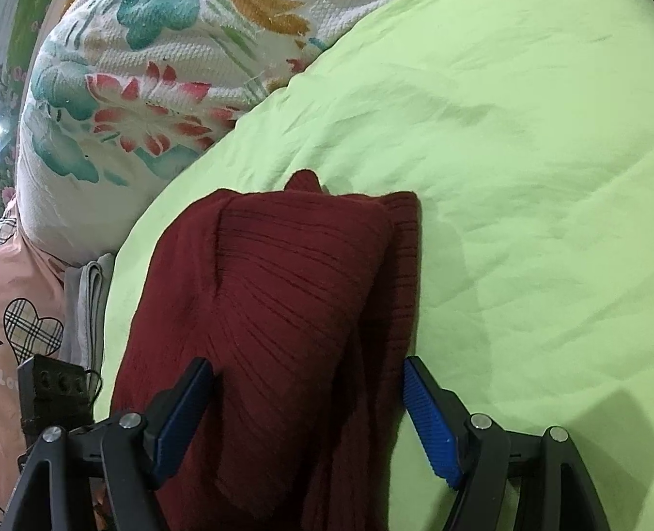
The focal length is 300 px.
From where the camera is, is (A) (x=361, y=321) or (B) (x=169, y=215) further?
(B) (x=169, y=215)

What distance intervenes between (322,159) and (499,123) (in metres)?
0.122

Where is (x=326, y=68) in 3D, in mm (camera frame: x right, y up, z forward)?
(3, 193, 242)

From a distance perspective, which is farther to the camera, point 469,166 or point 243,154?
point 243,154

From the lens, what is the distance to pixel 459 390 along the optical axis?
9.1cm

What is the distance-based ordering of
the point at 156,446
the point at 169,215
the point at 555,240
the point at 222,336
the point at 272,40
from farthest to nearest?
1. the point at 169,215
2. the point at 272,40
3. the point at 222,336
4. the point at 555,240
5. the point at 156,446

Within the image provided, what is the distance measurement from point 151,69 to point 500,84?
15.18 inches

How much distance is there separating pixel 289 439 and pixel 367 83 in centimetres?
21.8

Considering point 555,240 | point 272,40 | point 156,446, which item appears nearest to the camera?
point 156,446

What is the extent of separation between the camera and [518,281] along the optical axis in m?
0.090

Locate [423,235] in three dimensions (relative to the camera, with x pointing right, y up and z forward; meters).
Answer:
(0.044, 0.014, 0.128)

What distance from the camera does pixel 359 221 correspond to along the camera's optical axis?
11.6cm

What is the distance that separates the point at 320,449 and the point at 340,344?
0.041 m

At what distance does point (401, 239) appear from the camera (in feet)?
0.419

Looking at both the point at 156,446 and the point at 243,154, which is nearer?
the point at 156,446

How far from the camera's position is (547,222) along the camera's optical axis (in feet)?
0.289

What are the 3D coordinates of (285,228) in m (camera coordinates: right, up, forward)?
(-0.018, 0.016, 0.124)

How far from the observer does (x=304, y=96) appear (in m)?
0.243

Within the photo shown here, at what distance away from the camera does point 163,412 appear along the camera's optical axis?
0.227ft

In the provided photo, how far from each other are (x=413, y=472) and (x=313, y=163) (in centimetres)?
19.4

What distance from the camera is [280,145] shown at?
0.238 meters

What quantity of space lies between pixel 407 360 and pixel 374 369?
1.4 centimetres

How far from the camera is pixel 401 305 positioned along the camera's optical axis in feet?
0.383
